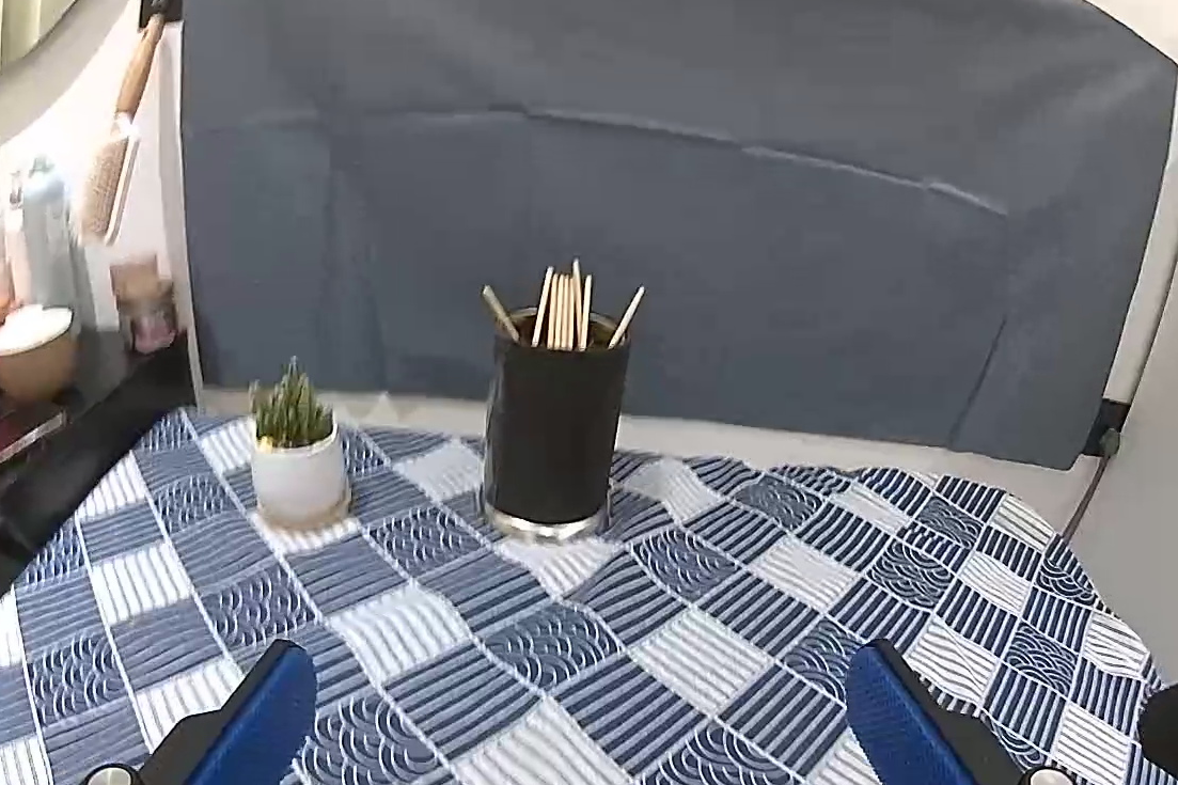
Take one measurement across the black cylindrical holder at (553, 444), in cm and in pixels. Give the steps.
True span ≈ 9.9 cm
Opposite edges: (489, 419), (615, 431)
Span in pixels = √((615 − 489)² + (431 − 419)²) = 127 px
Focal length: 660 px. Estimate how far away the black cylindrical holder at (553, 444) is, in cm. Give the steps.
Depth = focal length × true span / span in pixels = 660 × 9.9 / 127 = 51.4 cm
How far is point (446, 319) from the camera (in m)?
0.663
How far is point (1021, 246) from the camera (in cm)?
61.0
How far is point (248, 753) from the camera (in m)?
0.080
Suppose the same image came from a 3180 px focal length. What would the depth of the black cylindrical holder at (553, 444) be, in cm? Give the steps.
Depth = focal length × true span / span in pixels = 3180 × 9.9 / 127 = 247.9 cm
